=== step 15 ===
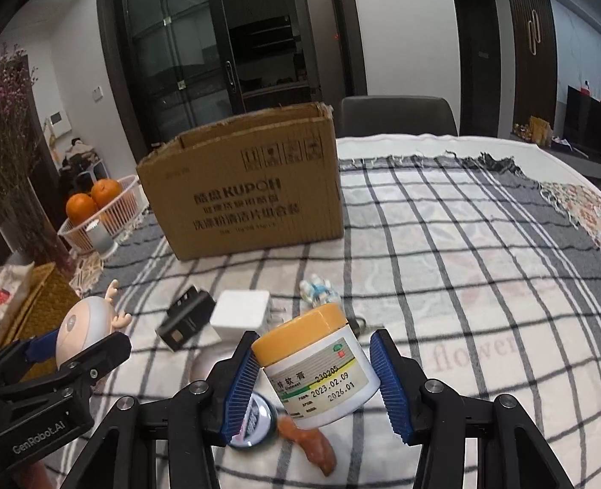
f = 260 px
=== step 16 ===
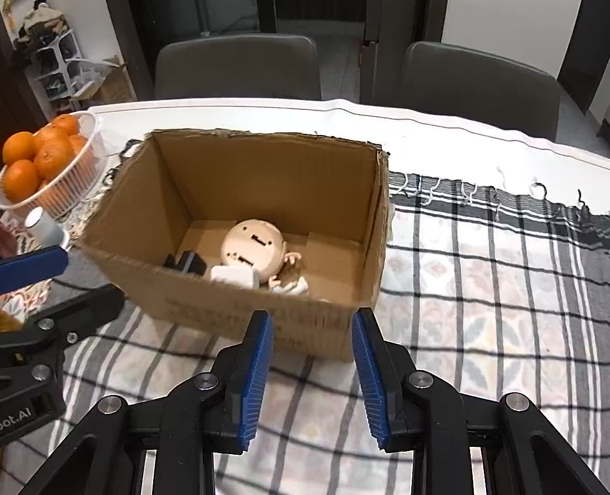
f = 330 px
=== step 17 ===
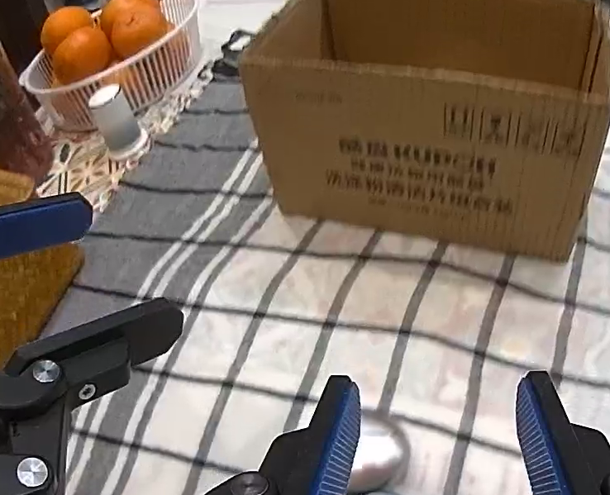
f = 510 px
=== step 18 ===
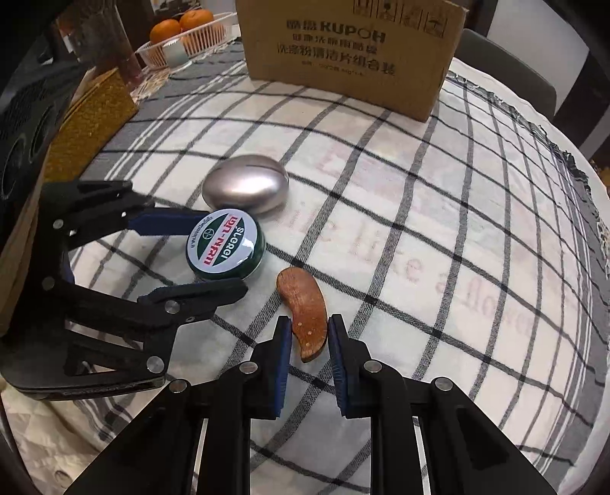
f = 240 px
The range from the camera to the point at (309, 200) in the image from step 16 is 33.4cm.
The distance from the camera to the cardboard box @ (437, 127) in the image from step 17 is 28.4cm.
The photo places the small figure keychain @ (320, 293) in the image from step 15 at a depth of 23.1cm.
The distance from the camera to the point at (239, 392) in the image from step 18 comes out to 6.5cm.
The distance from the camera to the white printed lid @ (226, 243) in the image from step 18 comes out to 12.6cm.
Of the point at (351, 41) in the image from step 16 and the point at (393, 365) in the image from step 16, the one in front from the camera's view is the point at (393, 365) in the image from step 16.
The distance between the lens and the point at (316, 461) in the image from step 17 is 8.7cm.
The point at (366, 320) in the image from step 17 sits 34.3cm from the camera.
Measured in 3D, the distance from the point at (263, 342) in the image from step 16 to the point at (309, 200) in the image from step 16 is 24.5cm.
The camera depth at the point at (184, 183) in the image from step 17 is 47.5cm.
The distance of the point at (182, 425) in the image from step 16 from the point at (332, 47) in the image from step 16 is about 286.1cm.
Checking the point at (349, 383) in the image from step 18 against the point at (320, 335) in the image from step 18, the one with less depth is the point at (349, 383) in the image from step 18.
